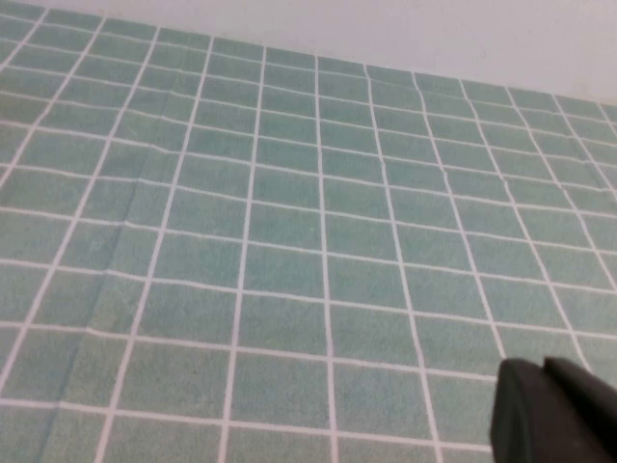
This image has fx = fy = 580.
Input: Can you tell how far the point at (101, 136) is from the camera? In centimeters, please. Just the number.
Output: 40.2
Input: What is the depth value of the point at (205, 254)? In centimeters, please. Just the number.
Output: 33.8
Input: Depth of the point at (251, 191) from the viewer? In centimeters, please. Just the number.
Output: 38.9
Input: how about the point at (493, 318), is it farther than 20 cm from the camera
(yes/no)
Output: Yes
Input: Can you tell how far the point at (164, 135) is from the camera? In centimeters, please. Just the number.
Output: 41.7
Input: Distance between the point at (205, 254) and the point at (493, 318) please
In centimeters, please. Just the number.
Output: 17.3
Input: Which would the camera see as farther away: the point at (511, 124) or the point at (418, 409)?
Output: point at (511, 124)
